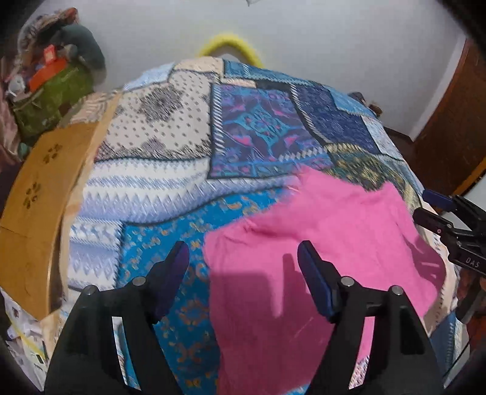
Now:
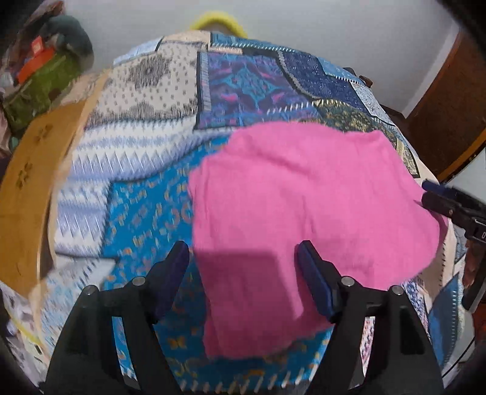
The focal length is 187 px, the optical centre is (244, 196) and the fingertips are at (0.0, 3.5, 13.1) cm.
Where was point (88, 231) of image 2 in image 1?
[101, 271]
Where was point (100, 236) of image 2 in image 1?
[114, 276]
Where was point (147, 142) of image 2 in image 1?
[159, 184]
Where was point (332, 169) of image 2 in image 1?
[342, 235]
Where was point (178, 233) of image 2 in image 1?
[193, 289]
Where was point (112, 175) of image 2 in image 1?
[124, 216]
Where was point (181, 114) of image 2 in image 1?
[193, 155]
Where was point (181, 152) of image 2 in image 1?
[194, 203]
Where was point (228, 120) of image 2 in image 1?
[241, 168]
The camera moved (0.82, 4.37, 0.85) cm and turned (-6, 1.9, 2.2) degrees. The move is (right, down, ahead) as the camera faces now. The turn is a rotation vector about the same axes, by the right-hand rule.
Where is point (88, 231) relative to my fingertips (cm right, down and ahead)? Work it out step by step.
In image 1: (101, 271)
Lens distortion: too large to triangulate
Estimated depth ≈ 18.1 cm
Right of the camera ≈ -20.7 cm
Down from the camera ≈ 4.8 cm
From the fingertips = (right, down, depth) − fingertips = (-20.7, 4.8, 18.1) − (0.0, 3.5, 13.1) = (-20.7, 1.3, 5.0) cm
If I closed now, would that point be between the fingertips? no
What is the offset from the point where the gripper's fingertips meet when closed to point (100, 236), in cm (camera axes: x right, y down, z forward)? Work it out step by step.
In image 1: (114, 276)
Lens distortion: too large to triangulate
Estimated depth ≈ 18.8 cm
Right of the camera ≈ -18.8 cm
Down from the camera ≈ 5.3 cm
From the fingertips = (right, down, depth) − fingertips = (-18.8, 5.3, 18.8) − (0.0, 3.5, 13.1) = (-18.8, 1.8, 5.7) cm
If I closed now, would that point be between the fingertips? no
